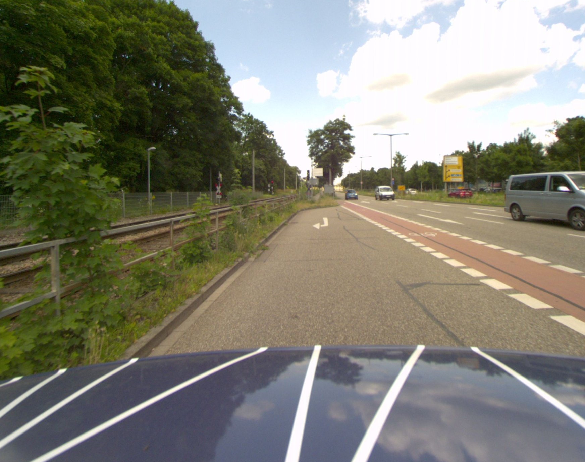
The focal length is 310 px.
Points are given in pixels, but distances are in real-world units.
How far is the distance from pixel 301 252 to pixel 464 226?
7589 mm

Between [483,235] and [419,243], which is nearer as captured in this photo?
[419,243]

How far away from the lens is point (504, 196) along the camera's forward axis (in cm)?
1254

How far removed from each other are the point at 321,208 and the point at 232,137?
13942mm

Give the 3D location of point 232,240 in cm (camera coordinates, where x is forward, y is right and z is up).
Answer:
(736, -137, -19)

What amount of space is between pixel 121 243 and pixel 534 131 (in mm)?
59501

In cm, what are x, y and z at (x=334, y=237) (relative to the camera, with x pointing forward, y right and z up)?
(1060, 151, -20)

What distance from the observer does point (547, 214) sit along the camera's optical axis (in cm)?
1012

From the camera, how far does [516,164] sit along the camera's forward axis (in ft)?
118

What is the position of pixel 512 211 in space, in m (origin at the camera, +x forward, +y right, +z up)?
(12.08, 9.27, 0.78)

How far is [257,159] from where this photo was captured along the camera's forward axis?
218 feet

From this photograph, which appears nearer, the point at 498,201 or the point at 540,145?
the point at 498,201

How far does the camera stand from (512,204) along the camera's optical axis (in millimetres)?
11971

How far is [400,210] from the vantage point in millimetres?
20835

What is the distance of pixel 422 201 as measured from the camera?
29.8m

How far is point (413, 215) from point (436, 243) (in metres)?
8.91

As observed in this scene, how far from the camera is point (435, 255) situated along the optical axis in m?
7.21

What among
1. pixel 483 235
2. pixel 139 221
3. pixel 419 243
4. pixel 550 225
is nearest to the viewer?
pixel 419 243

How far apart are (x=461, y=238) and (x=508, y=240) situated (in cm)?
123

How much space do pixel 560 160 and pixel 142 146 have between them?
3903 cm

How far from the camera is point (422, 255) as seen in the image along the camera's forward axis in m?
7.28

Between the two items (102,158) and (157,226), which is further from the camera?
(102,158)

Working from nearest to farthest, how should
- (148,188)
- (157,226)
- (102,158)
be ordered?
(157,226) → (102,158) → (148,188)
